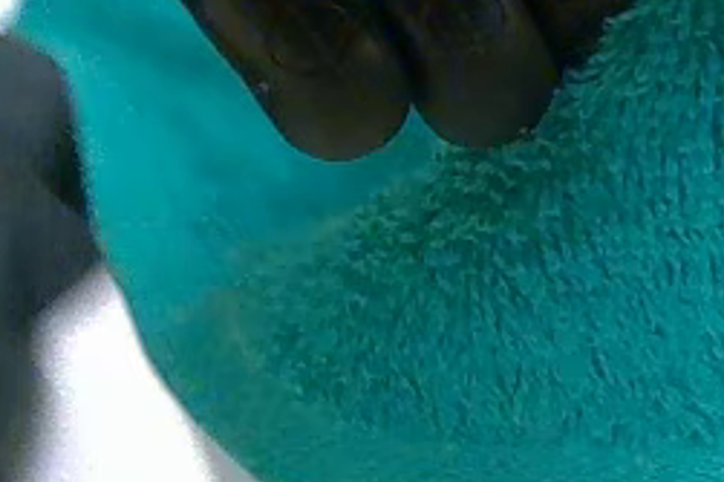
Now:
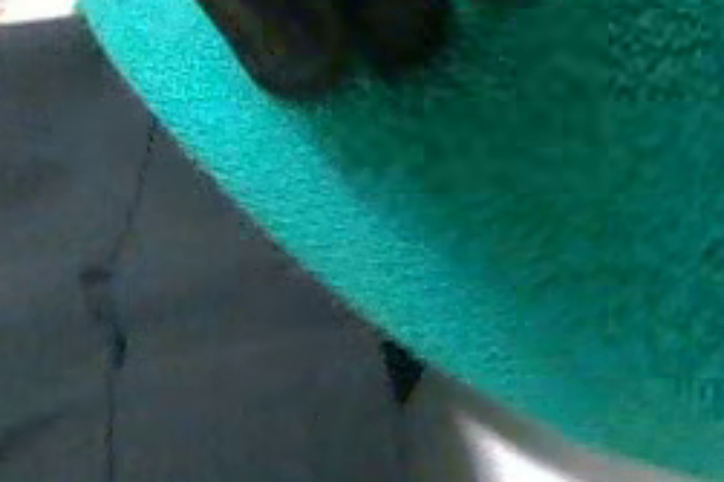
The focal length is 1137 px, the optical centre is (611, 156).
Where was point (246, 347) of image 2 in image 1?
out of view
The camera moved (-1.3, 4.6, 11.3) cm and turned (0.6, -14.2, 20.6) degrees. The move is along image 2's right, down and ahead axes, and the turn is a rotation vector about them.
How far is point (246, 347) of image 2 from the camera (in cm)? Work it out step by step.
Match in image 1: out of view, so can't triangulate
Depth ≈ 14.8 cm
